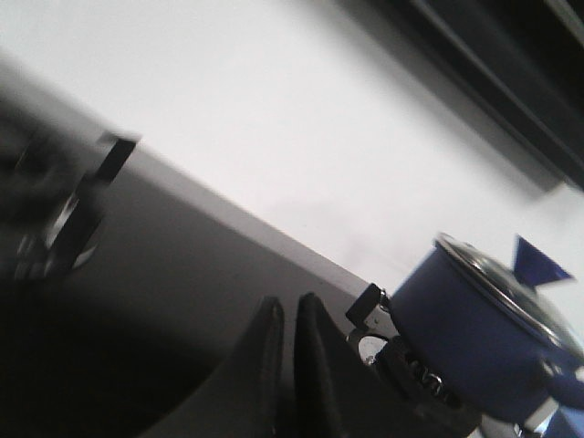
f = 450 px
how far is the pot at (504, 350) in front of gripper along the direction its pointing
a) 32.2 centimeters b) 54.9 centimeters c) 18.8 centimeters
c) 18.8 centimeters
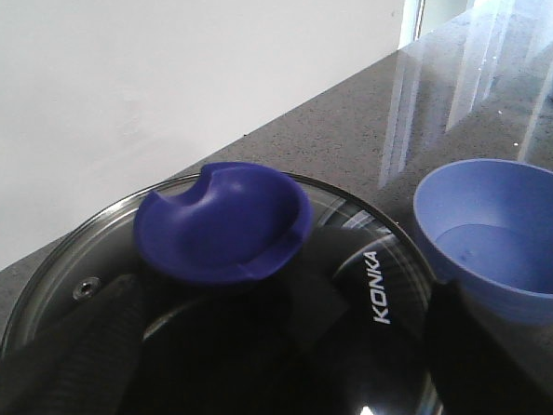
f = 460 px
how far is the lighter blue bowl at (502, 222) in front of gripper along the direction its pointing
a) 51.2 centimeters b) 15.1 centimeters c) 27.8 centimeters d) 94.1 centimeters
c) 27.8 centimeters
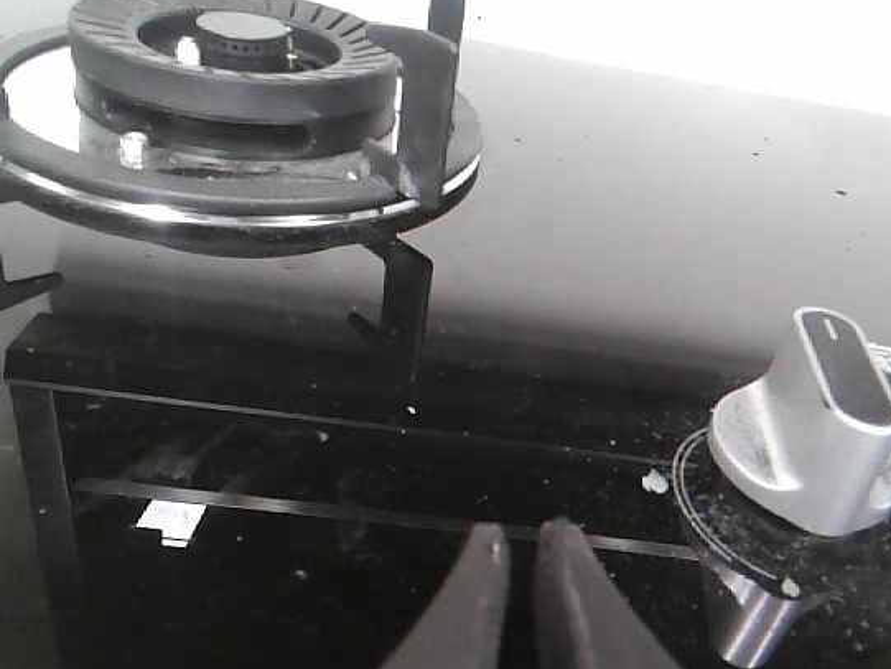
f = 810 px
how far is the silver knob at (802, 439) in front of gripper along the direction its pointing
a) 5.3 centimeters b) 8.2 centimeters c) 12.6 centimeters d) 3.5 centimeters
a) 5.3 centimeters
